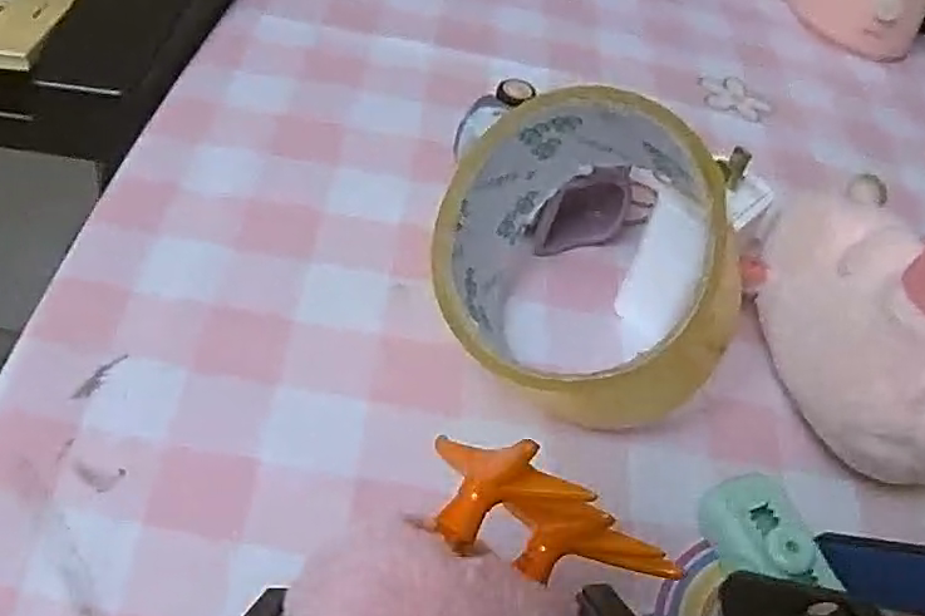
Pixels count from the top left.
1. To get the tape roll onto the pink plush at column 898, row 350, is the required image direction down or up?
down
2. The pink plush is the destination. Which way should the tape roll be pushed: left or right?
right
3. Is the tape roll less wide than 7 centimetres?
nope
